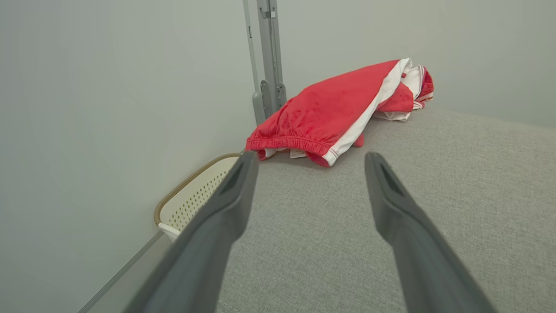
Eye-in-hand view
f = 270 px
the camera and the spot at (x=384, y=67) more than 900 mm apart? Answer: no
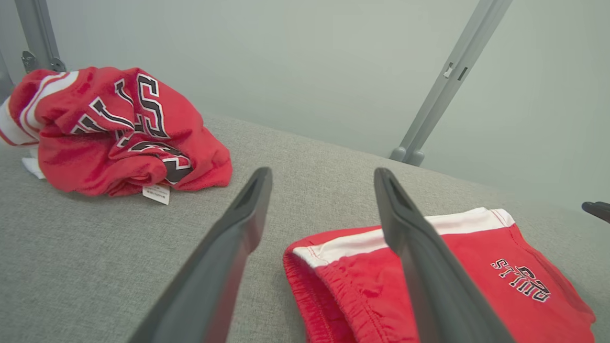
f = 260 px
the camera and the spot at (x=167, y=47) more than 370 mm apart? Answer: yes
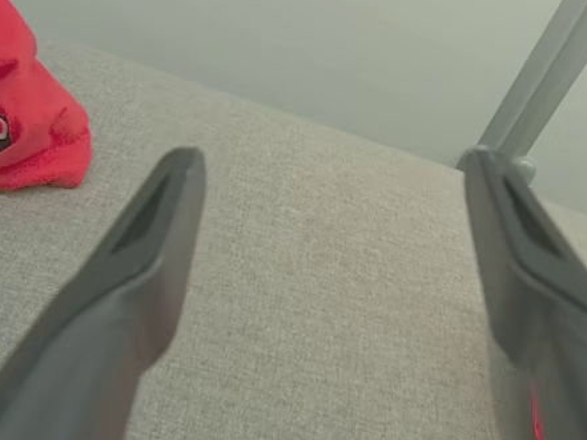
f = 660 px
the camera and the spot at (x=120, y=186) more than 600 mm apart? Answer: no
